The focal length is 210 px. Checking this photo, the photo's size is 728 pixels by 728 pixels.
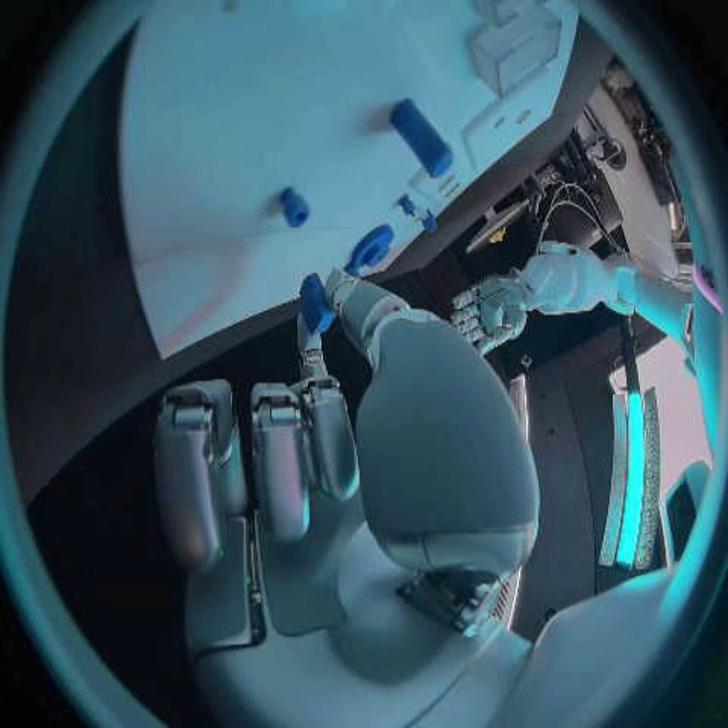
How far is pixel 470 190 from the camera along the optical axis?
270mm

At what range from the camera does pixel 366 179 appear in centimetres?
12.5

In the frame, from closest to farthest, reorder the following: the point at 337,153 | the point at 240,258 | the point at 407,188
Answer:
the point at 337,153 < the point at 240,258 < the point at 407,188

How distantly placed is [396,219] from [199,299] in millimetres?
224

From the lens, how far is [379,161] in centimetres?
11.4

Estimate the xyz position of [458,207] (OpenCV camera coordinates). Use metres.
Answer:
(0.194, -0.243, 0.322)

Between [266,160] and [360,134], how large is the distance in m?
0.050

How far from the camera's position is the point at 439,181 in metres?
0.179

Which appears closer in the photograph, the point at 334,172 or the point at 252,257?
the point at 334,172

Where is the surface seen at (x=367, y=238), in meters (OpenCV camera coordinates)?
(0.011, -0.115, 0.217)

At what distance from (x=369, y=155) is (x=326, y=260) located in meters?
0.120

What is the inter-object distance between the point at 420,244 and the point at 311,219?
369 mm

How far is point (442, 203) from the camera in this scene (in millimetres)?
260

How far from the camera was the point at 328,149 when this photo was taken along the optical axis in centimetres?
8.0

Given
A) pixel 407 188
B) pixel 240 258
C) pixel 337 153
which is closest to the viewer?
pixel 337 153

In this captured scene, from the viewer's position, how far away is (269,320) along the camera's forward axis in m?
0.261

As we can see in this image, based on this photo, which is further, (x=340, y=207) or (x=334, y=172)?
(x=340, y=207)

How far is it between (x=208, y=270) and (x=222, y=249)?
0.016 meters

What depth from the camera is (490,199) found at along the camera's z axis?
391 millimetres

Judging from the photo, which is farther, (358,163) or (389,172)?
(389,172)

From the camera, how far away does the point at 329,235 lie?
17.3cm

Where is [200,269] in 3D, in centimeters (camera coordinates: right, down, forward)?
(-9.6, -4.6, 9.8)

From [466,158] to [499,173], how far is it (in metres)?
0.196
